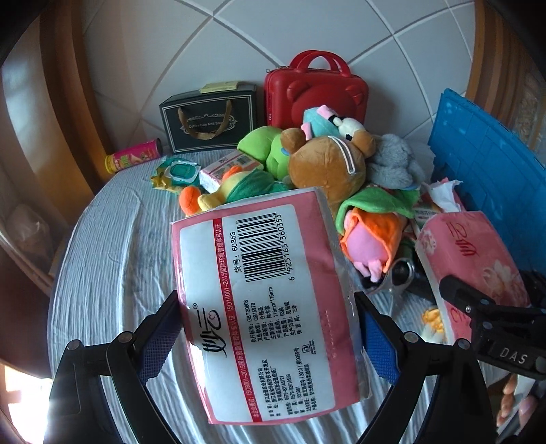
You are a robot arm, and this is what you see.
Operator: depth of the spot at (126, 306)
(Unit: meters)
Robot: 0.292
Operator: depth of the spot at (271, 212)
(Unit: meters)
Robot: 0.103
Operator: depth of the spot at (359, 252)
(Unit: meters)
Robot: 0.296
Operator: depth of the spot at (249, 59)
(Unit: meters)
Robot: 0.483
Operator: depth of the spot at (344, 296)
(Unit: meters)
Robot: 0.091
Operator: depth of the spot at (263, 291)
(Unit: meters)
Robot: 0.093
